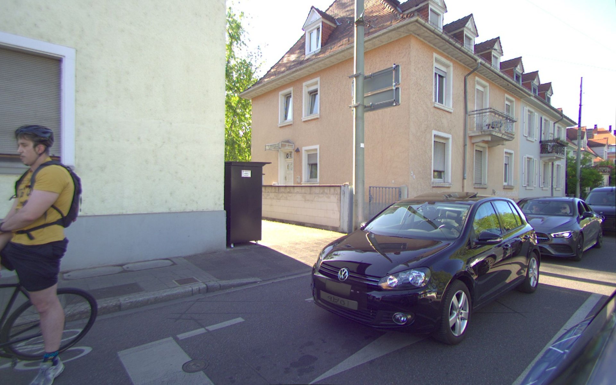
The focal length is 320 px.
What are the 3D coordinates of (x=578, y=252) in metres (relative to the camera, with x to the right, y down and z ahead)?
(6.06, 1.36, 7.02)

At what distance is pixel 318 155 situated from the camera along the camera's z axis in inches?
632

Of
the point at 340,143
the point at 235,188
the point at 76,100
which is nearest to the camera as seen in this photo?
the point at 76,100

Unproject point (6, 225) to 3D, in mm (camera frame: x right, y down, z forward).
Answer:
(-2214, 262, 2372)

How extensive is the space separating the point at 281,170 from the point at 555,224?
1351 cm

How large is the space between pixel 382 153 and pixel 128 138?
966 cm

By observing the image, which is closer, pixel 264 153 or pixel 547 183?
pixel 264 153

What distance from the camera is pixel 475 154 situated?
15.8 meters

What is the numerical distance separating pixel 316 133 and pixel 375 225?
11905 mm

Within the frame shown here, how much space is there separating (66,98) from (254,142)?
50.7 ft

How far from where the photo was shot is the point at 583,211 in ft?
27.3

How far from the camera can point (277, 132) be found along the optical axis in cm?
1872

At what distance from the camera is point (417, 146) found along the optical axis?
490 inches

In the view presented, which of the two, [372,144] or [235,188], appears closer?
[235,188]

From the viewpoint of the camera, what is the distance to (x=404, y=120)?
40.4 ft

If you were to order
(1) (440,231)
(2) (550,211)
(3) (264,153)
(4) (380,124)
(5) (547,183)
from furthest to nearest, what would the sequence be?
(5) (547,183) > (3) (264,153) > (4) (380,124) > (2) (550,211) > (1) (440,231)

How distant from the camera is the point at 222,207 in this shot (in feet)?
23.6

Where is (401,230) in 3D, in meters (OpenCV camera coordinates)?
(1.60, 0.65, 5.23)

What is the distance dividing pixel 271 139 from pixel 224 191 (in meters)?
12.4

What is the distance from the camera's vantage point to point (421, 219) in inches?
208

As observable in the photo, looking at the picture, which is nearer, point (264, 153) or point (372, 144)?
point (372, 144)

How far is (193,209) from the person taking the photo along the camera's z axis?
268 inches

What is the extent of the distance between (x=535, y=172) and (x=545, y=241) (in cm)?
1892
